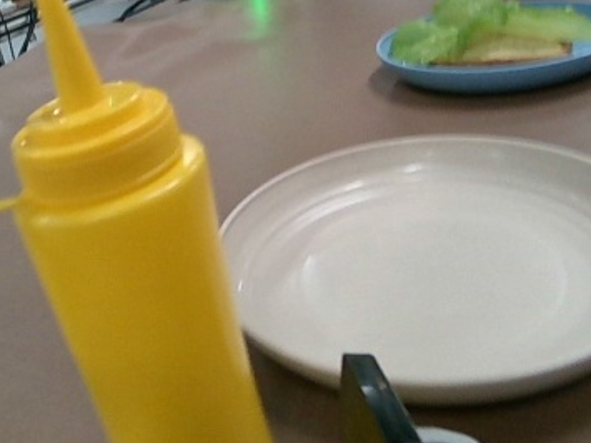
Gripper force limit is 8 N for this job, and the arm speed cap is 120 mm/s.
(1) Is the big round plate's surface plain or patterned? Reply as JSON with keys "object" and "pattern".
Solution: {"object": "round plate", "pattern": "plain"}
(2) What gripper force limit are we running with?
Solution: 8 N
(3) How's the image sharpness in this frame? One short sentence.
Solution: The image is somewhat soft and blurry overall.
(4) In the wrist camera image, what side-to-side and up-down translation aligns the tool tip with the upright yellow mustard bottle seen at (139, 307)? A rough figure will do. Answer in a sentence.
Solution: I'd say 0cm to the left and 3cm up.
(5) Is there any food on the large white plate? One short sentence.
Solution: No, the large white plate is empty.
